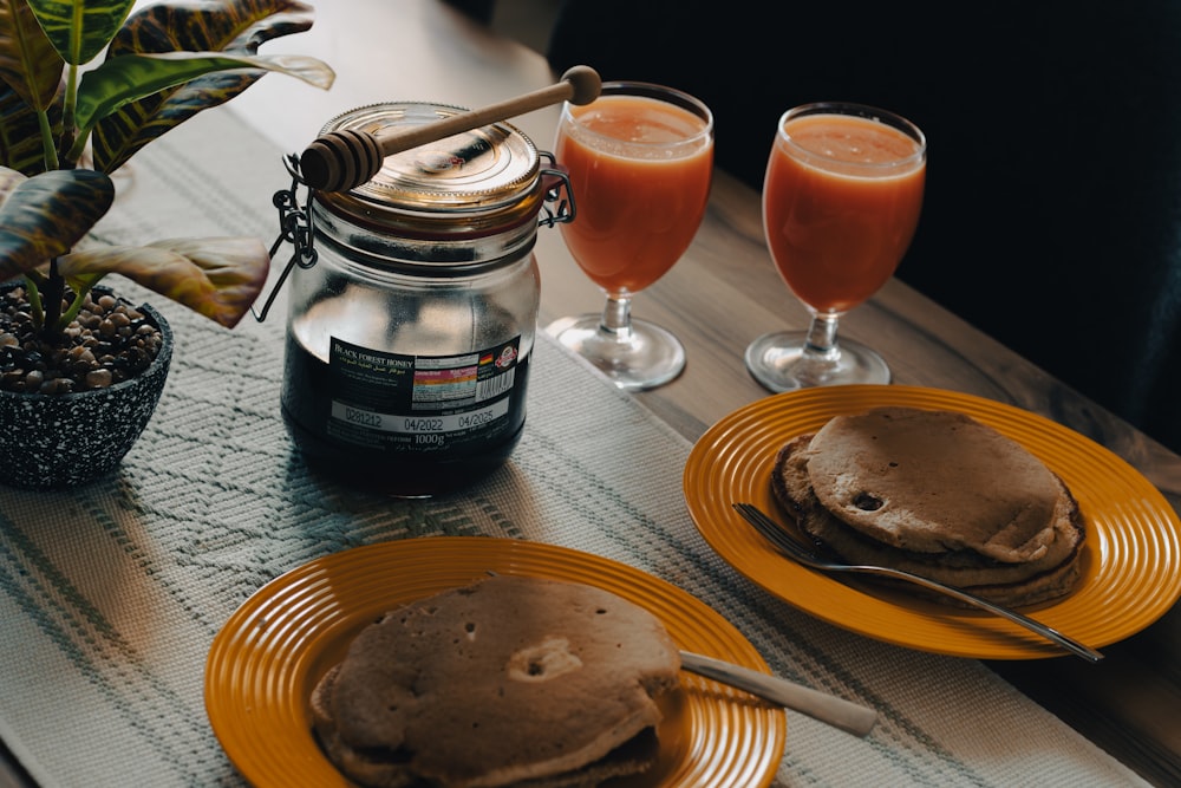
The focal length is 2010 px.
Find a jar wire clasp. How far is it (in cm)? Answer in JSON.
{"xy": [291, 232], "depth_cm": 88.3}
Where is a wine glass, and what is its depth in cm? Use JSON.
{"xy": [631, 216], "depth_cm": 103.5}
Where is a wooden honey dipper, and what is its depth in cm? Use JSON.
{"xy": [371, 149], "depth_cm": 81.7}
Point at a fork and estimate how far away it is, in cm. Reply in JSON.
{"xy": [899, 574], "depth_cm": 85.6}
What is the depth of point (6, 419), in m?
0.854
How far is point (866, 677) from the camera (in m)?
0.858
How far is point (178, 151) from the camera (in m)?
1.205
